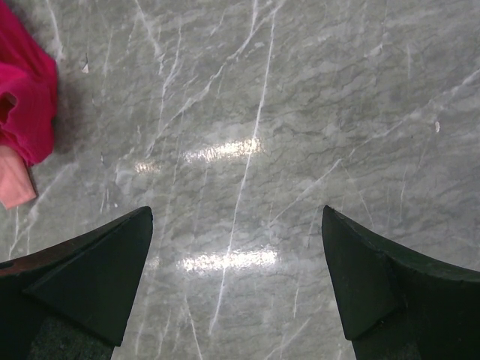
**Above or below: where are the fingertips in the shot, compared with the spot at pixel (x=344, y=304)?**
above

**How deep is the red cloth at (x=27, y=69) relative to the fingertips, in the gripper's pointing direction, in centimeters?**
approximately 22 centimeters

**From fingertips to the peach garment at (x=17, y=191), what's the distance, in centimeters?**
approximately 34 centimeters

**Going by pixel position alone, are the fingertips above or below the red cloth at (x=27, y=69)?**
below

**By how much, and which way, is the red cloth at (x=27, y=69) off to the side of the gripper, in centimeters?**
left: 24 centimeters

